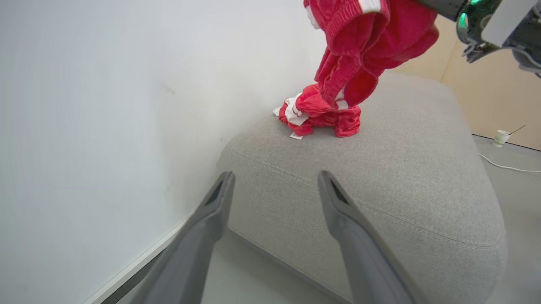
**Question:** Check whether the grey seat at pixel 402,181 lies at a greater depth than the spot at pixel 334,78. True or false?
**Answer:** True.

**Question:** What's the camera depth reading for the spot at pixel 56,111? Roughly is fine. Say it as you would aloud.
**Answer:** Twenty-nine centimetres.

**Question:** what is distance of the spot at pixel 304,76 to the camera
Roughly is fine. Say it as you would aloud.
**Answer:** Ninety-five centimetres.

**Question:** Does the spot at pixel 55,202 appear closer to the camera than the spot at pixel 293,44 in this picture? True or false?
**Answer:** True.

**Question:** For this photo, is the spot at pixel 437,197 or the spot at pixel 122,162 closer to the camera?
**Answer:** The spot at pixel 437,197.

